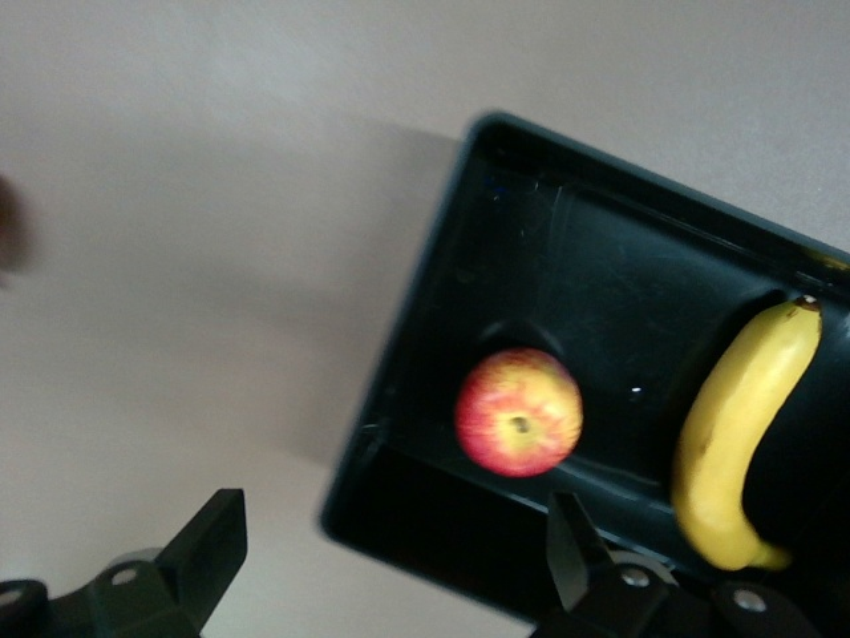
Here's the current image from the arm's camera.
Question: If the red-and-yellow apple and the curved yellow banana got mixed up and traded places, where would the red-and-yellow apple sit relative to the curved yellow banana afterward, right or left?
Answer: right

Question: To line up the gripper with the curved yellow banana, which way, left or right, should the gripper be moved in the camera's view?
Answer: right

